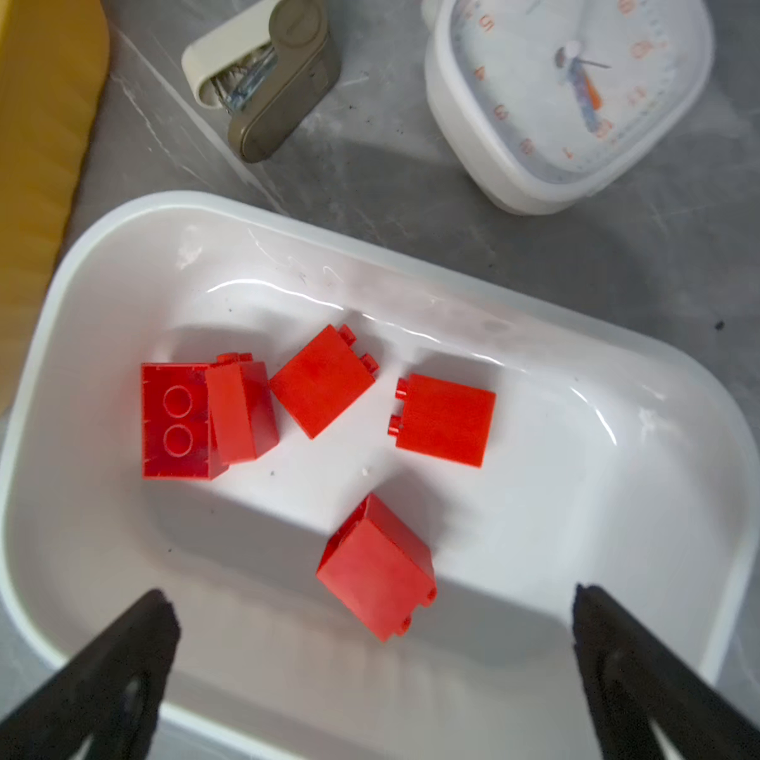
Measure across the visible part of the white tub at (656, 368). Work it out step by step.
Actual size ≈ 24.8 cm
Opposite edges: (15, 405), (731, 636)
Apparent size = √((731 - 15)² + (636 - 405)²) = 752 px
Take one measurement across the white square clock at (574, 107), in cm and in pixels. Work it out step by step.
Actual size ≈ 9.7 cm
Opposite edges: (429, 107), (691, 107)
Apparent size = 691 - 429 = 262 px
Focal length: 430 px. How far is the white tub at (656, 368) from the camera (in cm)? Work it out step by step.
Distance from the camera = focal length · actual size / apparent size = 430 · 24.8 / 752 = 14.2 cm
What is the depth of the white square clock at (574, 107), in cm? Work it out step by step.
Distance from the camera = focal length · actual size / apparent size = 430 · 9.7 / 262 = 15.9 cm
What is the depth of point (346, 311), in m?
0.203
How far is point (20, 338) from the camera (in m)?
0.203
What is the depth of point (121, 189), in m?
0.212
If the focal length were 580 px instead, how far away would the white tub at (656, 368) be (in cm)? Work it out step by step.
Distance from the camera = focal length · actual size / apparent size = 580 · 24.8 / 752 = 19.1 cm
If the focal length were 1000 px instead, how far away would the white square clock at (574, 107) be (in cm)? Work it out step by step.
Distance from the camera = focal length · actual size / apparent size = 1000 · 9.7 / 262 = 37.0 cm
